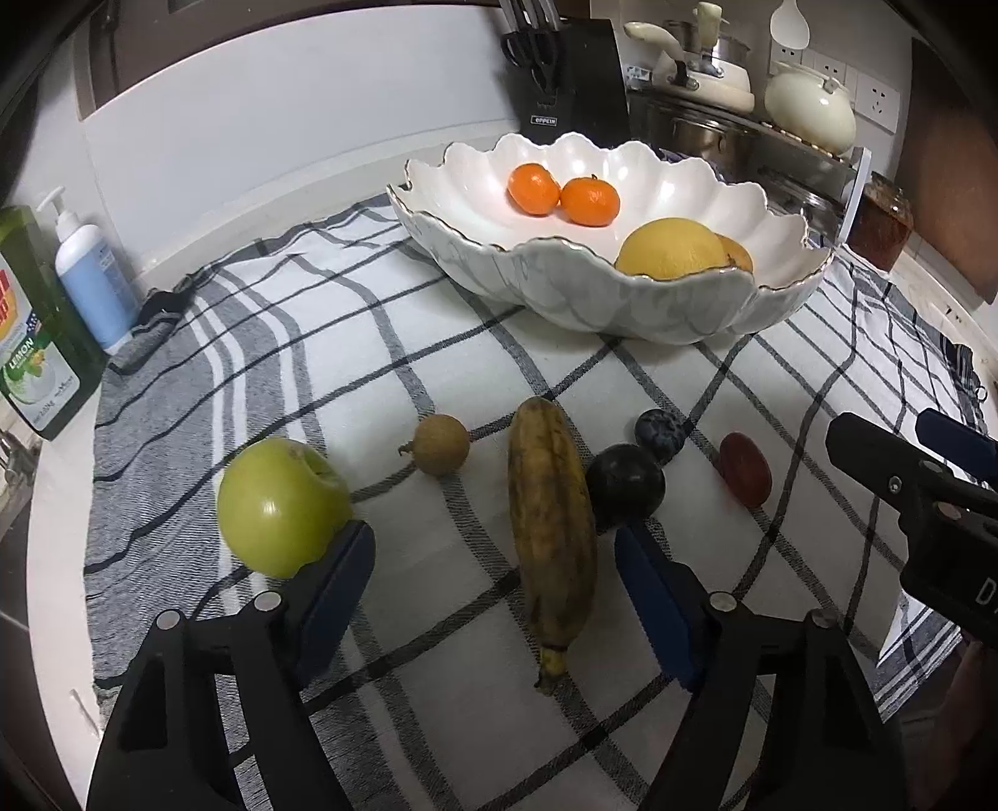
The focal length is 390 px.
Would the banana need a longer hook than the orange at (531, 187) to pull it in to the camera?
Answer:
No.
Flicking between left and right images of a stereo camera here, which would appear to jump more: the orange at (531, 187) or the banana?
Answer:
The banana.
